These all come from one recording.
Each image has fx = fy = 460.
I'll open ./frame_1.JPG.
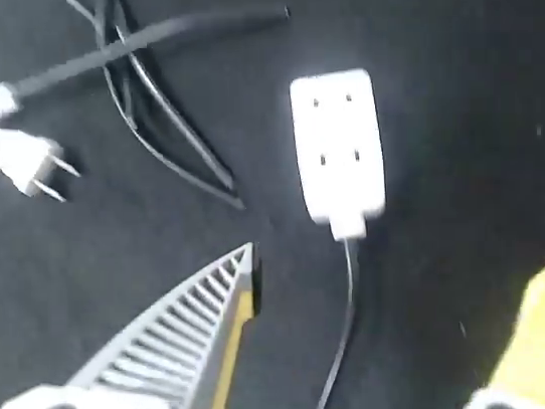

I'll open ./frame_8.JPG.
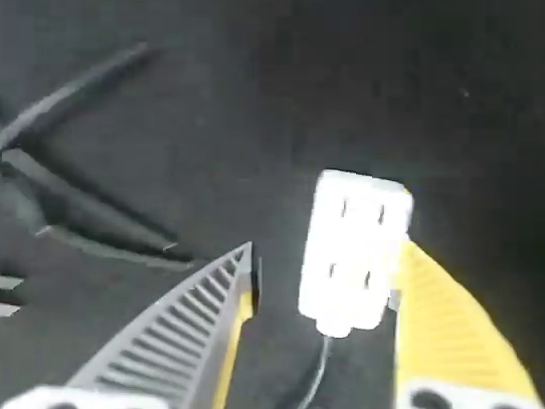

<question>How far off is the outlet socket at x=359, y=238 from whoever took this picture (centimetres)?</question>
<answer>The depth of the outlet socket at x=359, y=238 is 12.7 centimeters.</answer>
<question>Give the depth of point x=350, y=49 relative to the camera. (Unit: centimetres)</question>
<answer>The distance between the lens and point x=350, y=49 is 15.6 centimeters.</answer>
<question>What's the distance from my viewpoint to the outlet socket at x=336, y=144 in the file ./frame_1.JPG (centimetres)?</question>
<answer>From where the picture was taken, the outlet socket at x=336, y=144 in the file ./frame_1.JPG is about 15.8 centimeters away.</answer>
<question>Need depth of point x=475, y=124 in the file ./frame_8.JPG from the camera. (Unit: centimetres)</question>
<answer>By my estimate, point x=475, y=124 in the file ./frame_8.JPG is 15.5 centimeters from the camera.</answer>
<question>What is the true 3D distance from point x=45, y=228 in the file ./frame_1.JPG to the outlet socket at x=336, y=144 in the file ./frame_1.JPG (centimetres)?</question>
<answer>The real-world distance between point x=45, y=228 in the file ./frame_1.JPG and the outlet socket at x=336, y=144 in the file ./frame_1.JPG is approximately 13.8 centimeters.</answer>
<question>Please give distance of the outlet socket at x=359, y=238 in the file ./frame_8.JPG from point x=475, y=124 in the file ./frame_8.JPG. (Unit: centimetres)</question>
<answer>The Euclidean distance from the outlet socket at x=359, y=238 in the file ./frame_8.JPG to point x=475, y=124 in the file ./frame_8.JPG measures 6.4 centimeters.</answer>
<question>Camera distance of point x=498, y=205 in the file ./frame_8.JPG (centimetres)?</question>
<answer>By my estimate, point x=498, y=205 in the file ./frame_8.JPG is 15.9 centimeters from the camera.</answer>
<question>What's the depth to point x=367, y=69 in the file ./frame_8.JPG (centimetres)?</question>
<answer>Point x=367, y=69 in the file ./frame_8.JPG sits 15.7 centimeters from the camera.</answer>
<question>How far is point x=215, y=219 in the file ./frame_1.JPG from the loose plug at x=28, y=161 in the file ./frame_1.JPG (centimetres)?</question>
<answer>The distance separating point x=215, y=219 in the file ./frame_1.JPG and the loose plug at x=28, y=161 in the file ./frame_1.JPG is roughly 8.7 centimeters.</answer>
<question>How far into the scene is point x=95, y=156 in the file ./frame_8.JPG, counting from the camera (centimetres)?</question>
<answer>In camera coordinates, point x=95, y=156 in the file ./frame_8.JPG has a depth of 18.1 centimeters.</answer>
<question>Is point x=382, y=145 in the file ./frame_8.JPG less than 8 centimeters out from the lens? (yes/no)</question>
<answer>No</answer>
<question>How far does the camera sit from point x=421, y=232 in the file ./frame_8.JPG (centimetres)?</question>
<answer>The distance from the camera to point x=421, y=232 in the file ./frame_8.JPG is 16.6 centimeters.</answer>
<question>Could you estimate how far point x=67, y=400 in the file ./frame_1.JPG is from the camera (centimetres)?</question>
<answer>From where the picture was taken, point x=67, y=400 in the file ./frame_1.JPG is about 7.5 centimeters away.</answer>
